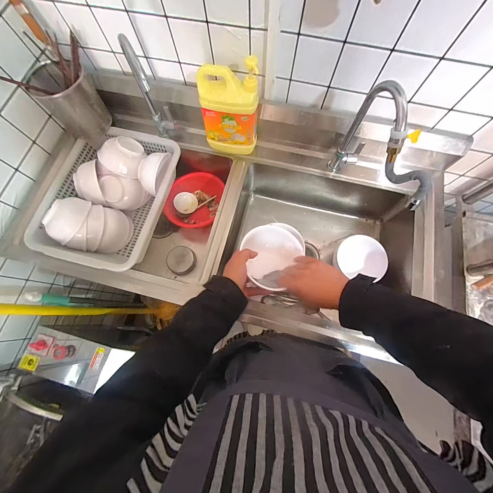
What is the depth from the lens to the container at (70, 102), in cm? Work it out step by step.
Opposite edges: (35, 68), (107, 137)
Physical size parallel to the image plane ≈ 30.4 cm
Apparent size = √((107 - 35)² + (137 - 68)²) = 100 px
Focal length ≈ 230 px
Depth = focal length × physical size / apparent size = 230 × 30.4 / 100 = 69.9 cm
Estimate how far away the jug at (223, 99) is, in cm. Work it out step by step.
Opposite edges: (226, 66), (233, 154)
Physical size parallel to the image plane ≈ 23.3 cm
Apparent size = √((233 - 226)² + (154 - 66)²) = 88 px
Depth = focal length × physical size / apparent size = 230 × 23.3 / 88 = 60.9 cm
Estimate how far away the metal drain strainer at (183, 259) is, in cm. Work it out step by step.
Opposite edges: (165, 260), (197, 260)
Physical size parallel to the image plane ≈ 10.9 cm
Apparent size = 197 - 165 = 32 px
Depth = focal length × physical size / apparent size = 230 × 10.9 / 32 = 78.3 cm
